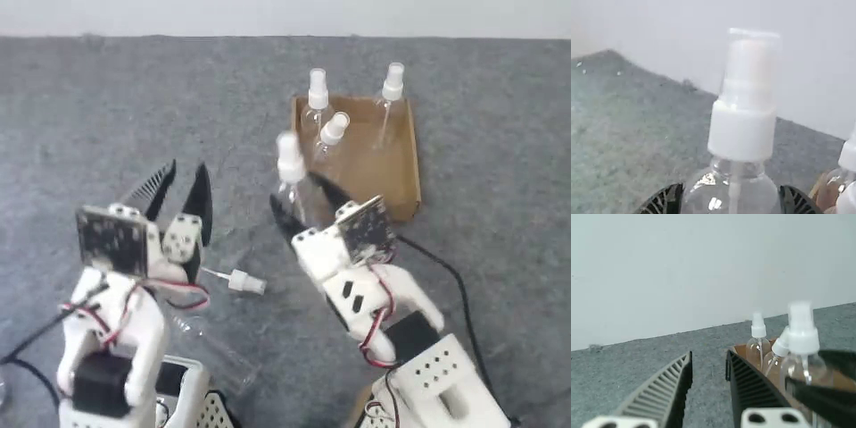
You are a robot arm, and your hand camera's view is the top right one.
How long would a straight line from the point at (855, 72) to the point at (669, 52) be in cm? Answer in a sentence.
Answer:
It's about 41.1 centimetres.
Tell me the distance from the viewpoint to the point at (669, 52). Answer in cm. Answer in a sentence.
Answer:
I'd say 74.6 centimetres.
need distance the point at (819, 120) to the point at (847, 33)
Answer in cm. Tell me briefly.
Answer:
About 17.5 centimetres, straight-line.
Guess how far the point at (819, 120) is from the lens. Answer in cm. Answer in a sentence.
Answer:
It's roughly 61.1 centimetres from the lens.
